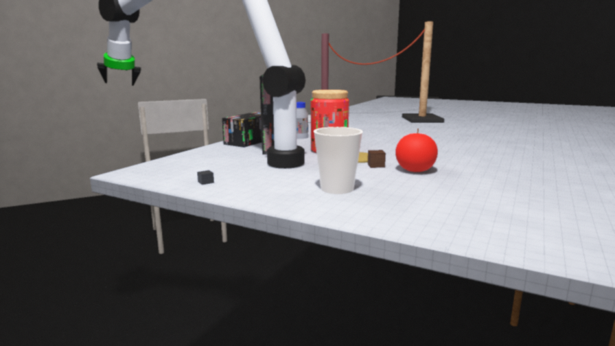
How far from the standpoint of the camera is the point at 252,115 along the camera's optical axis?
3.528 ft

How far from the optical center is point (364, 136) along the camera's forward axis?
3.811ft

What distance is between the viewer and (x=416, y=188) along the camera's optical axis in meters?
0.709

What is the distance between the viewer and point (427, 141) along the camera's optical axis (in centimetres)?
77.4

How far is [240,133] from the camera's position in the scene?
102.0 centimetres

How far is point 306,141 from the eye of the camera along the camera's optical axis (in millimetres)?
1092

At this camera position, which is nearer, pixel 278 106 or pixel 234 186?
pixel 234 186

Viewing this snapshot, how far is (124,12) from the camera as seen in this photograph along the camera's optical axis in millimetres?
949

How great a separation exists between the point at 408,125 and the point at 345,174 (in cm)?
72.1

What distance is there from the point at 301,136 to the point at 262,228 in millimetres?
549

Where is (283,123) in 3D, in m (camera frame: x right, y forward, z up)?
(-0.047, 0.822, 0.098)

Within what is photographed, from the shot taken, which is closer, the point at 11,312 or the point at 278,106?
the point at 278,106

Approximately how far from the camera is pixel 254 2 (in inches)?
31.11

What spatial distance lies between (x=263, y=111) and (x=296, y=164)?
166 mm

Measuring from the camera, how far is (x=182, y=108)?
2.680 m

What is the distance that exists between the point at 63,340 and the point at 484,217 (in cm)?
180.2

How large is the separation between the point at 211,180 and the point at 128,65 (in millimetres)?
485

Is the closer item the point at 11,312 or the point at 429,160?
the point at 429,160

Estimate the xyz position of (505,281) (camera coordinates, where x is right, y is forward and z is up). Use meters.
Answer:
(0.219, 0.459, -0.119)

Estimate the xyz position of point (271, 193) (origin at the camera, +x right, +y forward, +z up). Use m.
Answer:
(-0.060, 0.687, -0.033)

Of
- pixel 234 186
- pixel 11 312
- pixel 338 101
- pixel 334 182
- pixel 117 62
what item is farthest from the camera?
pixel 11 312

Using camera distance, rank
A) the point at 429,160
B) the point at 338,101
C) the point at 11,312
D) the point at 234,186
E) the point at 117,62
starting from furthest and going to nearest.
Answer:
the point at 11,312 > the point at 117,62 > the point at 338,101 > the point at 429,160 > the point at 234,186

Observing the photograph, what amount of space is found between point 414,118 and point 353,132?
29.08 inches
